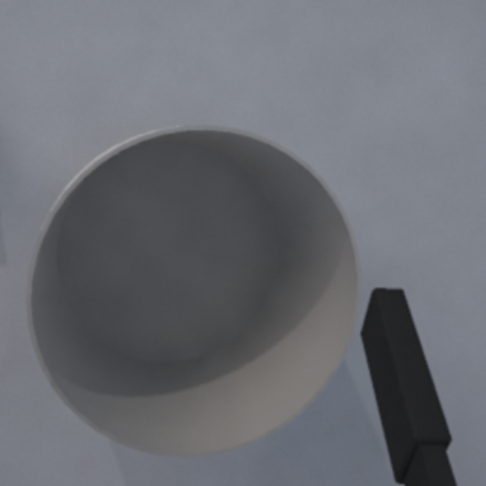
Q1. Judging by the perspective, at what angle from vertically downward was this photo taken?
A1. 18 deg

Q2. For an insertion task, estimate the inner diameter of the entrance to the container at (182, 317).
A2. 8 centimeters

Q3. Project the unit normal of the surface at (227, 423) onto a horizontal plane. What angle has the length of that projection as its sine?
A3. 89 deg

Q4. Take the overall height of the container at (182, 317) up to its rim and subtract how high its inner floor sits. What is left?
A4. 5 centimeters

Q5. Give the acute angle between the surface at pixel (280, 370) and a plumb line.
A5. 2 deg

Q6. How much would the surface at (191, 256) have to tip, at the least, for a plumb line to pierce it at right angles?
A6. 0 deg

